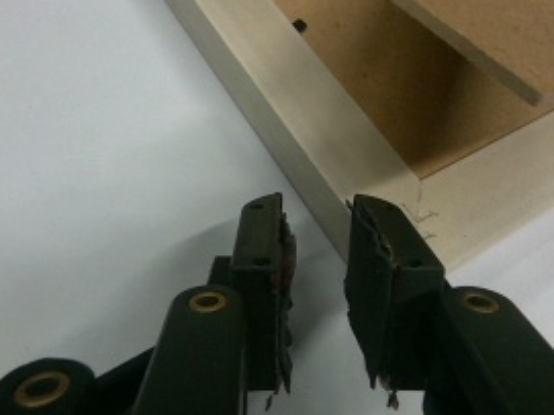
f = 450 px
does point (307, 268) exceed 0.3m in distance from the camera No.
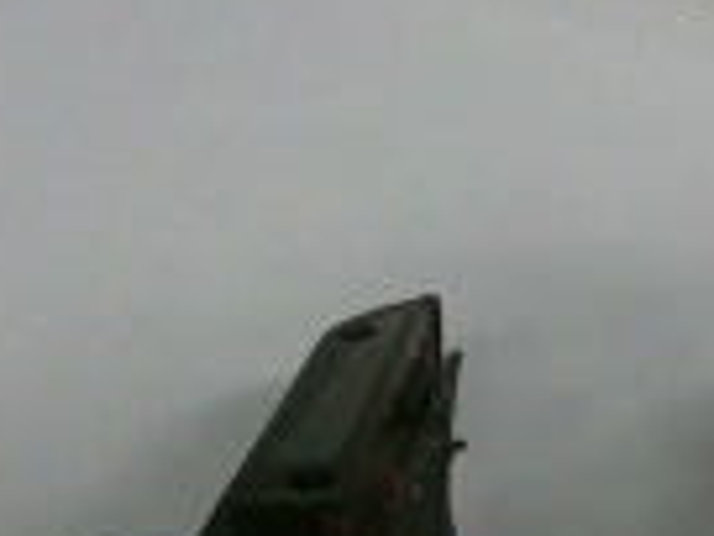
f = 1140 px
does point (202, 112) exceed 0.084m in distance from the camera Yes.
